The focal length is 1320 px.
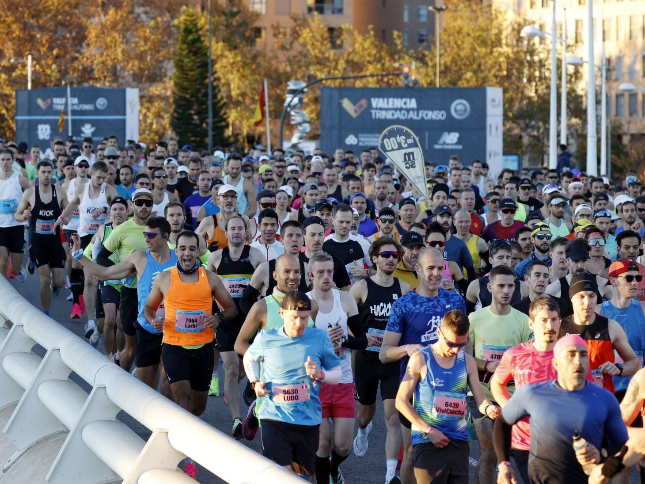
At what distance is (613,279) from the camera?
8928 millimetres

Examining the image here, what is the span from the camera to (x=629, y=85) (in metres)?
55.2

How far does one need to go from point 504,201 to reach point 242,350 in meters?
6.47

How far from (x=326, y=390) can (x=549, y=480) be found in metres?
3.01

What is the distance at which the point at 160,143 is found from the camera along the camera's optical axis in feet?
73.0

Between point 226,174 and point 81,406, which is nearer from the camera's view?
point 81,406

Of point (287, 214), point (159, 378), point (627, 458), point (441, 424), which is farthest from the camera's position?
point (287, 214)

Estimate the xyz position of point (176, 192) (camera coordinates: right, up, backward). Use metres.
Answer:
(-2.00, 0.68, -17.94)

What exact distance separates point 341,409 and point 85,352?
115 inches

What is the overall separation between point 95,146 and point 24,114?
4.39 m

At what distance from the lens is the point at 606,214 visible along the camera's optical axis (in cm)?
1330

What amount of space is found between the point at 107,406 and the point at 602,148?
60.0 m

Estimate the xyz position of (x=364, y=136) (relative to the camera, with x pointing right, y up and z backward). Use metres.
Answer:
(1.15, 2.90, -36.27)

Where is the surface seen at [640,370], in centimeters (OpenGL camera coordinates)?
(151, -61, -625)

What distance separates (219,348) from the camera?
10742mm

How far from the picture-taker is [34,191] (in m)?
15.8

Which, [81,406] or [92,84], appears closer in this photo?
[81,406]

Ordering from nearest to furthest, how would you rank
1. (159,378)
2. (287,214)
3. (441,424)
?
(441,424) < (159,378) < (287,214)

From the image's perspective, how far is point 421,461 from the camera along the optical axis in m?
7.08

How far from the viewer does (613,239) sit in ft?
42.9

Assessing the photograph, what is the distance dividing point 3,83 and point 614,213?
2530 inches

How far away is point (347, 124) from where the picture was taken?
118ft

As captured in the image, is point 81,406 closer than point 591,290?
Yes
